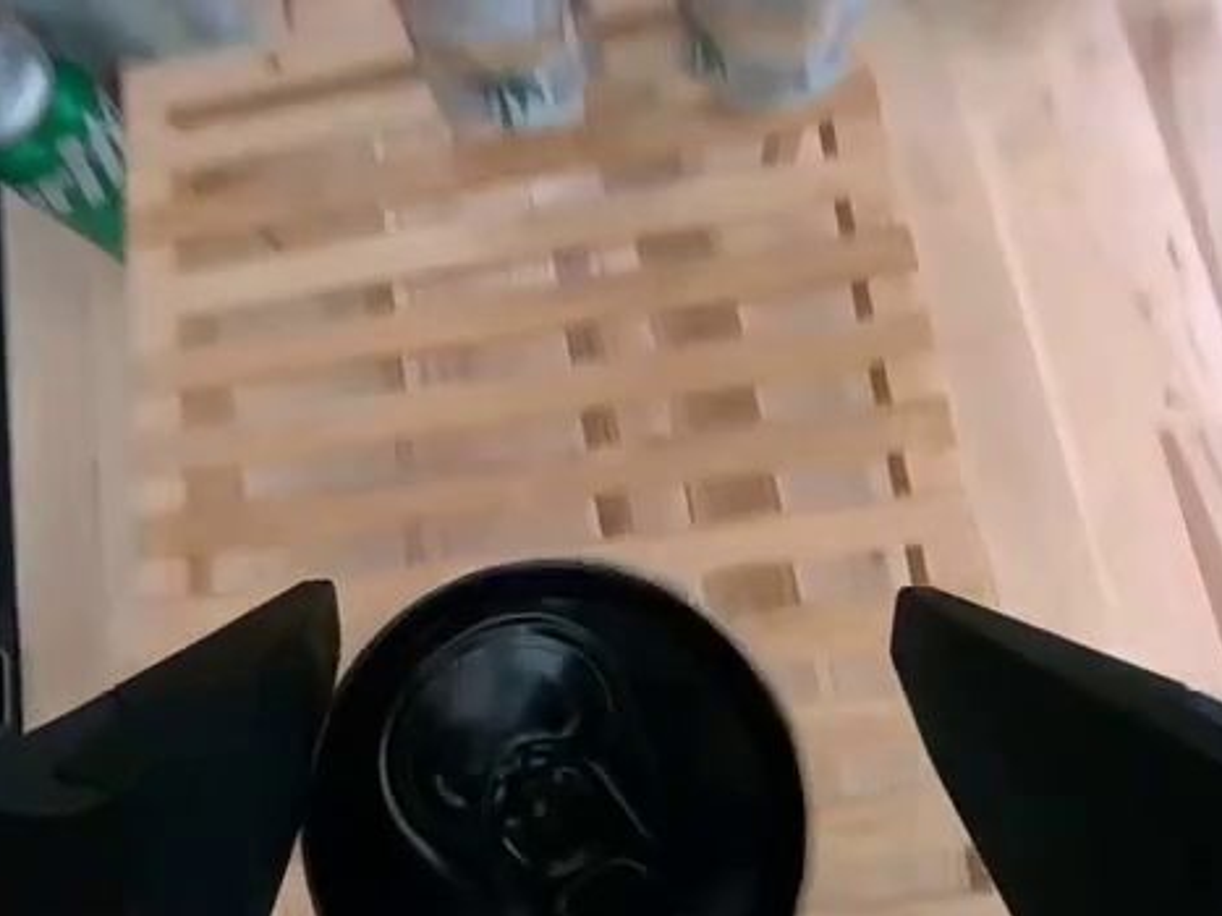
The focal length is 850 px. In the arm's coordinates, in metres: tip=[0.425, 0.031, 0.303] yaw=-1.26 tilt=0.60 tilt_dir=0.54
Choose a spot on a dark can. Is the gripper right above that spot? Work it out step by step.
Dark can: pixel (556, 757)
Going straight down, the gripper lands at: (640, 614)
Gap right in the picture ≈ -0.009 m
Gap up in the picture ≈ -0.017 m
Picture right, in the arm's axes = (cos(yaw), sin(yaw)) = (cos(-1.26), sin(-1.26)) = (0.306, -0.952)
Picture up, in the arm's axes = (-sin(yaw), cos(yaw)) = (0.952, 0.306)
Move = gap right * picture right + gap up * picture up = -0.009 * (0.306, -0.952) + (-0.017) * (0.952, 0.306) = (-0.019, 0.003) m
Goal = tip + move = (0.425, 0.031) + (-0.019, 0.003) = (0.406, 0.034) m
Length of the move = sqrt((-0.019)^2 + 0.003^2) = 0.019 m
Lined up (within 0.02 m)? 0.019 < 0.02, so yes
